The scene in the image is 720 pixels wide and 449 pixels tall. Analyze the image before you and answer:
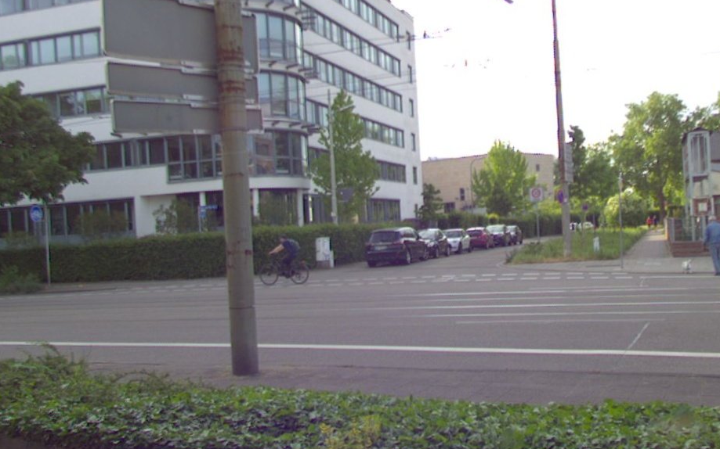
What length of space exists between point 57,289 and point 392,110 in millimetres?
40155

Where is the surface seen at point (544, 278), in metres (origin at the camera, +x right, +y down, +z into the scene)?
(5.81, 1.64, 24.29)

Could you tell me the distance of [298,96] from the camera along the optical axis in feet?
143

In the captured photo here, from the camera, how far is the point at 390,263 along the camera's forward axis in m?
33.7

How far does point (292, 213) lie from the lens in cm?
3806

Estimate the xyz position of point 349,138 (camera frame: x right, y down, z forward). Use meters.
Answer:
(-0.49, -4.50, 42.02)

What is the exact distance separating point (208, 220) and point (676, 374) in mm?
32576

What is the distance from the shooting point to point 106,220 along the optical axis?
41.1 meters

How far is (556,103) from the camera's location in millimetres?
30148

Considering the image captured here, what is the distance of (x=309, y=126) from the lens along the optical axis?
170ft

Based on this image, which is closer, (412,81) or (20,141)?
(20,141)

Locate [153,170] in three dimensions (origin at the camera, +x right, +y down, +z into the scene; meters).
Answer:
(-11.07, -2.85, 42.92)

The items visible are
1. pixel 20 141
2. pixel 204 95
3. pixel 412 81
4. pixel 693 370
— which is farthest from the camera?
pixel 412 81

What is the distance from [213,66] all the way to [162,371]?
13.2ft

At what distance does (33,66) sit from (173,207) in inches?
541

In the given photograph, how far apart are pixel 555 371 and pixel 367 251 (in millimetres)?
24676

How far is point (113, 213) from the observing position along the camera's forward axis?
50206mm

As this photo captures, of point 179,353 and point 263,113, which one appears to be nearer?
point 263,113

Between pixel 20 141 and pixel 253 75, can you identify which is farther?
pixel 20 141

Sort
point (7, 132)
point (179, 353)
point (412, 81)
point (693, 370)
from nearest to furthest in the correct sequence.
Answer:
point (693, 370), point (179, 353), point (7, 132), point (412, 81)

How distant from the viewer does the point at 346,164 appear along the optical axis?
4162 centimetres

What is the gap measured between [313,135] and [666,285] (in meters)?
29.4

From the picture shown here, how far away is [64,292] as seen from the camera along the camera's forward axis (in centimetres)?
3179
